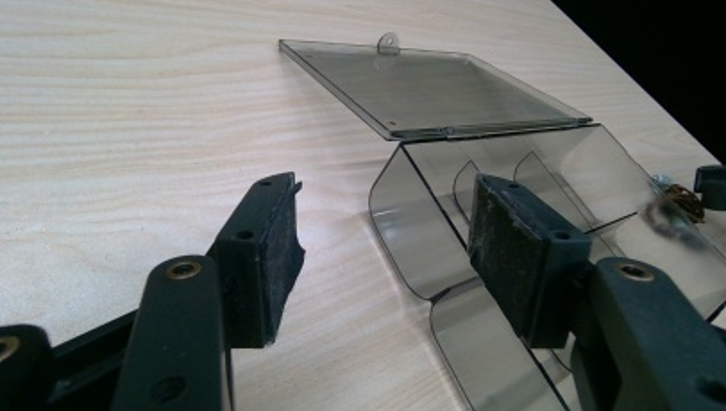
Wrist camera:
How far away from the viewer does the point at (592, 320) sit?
7.3 centimetres.
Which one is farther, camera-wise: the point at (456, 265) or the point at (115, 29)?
The point at (115, 29).
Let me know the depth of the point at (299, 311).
15.4 centimetres.
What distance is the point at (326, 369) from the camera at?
14.5 centimetres.
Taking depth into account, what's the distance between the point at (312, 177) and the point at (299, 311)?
7.0 centimetres.
